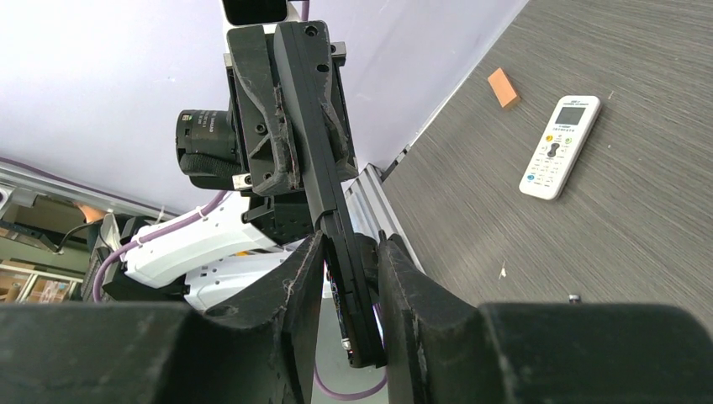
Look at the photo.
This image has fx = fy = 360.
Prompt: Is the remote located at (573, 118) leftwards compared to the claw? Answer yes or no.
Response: No

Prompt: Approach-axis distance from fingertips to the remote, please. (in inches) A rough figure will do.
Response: 11

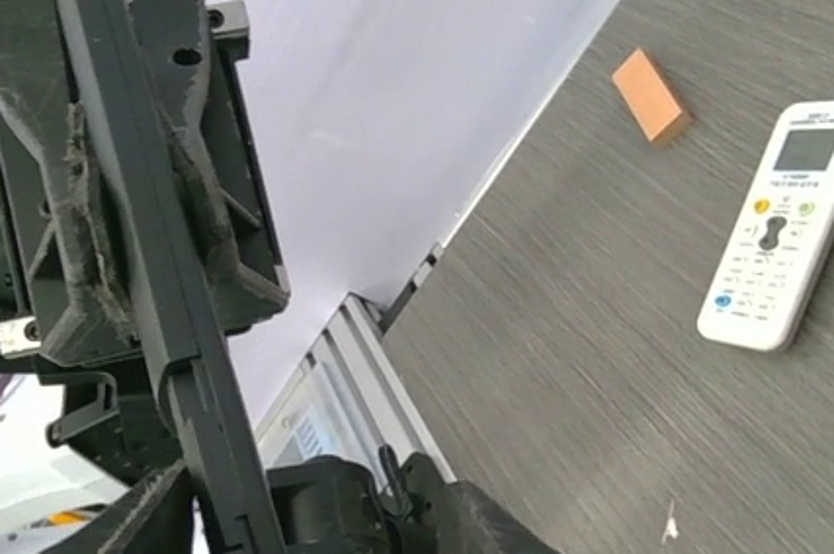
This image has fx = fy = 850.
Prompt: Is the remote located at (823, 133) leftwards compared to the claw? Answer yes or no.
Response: No

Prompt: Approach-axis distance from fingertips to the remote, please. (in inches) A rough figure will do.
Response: 11

